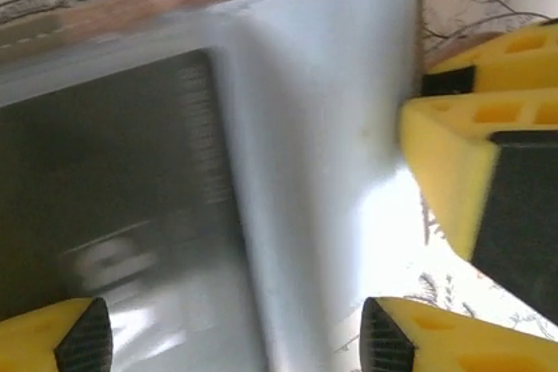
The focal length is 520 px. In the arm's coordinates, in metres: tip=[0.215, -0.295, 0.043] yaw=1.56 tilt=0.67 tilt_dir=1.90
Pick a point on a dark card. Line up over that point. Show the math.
Dark card: pixel (101, 210)
Spot straight below the gripper: (170, 270)
Error right in the picture ≈ -0.015 m
Error up in the picture ≈ 0.017 m
Picture right, in the arm's axes = (cos(yaw), sin(yaw)) = (cos(1.56), sin(1.56)) = (0.011, 1.000)
Picture up, in the arm's axes = (-sin(yaw), cos(yaw)) = (-1.000, 0.011)
Move = error right × picture right + error up × picture up = -0.015 × (0.011, 1.000) + 0.017 × (-1.000, 0.011) = (-0.017, -0.015) m
Goal = tip + move = (0.215, -0.295) + (-0.017, -0.015) = (0.198, -0.310) m
Distance to move = √((-0.017)² + (-0.015)²) = 0.023 m
Already lined up (within 0.02 m)? 0.023 ≥ 0.02, so no
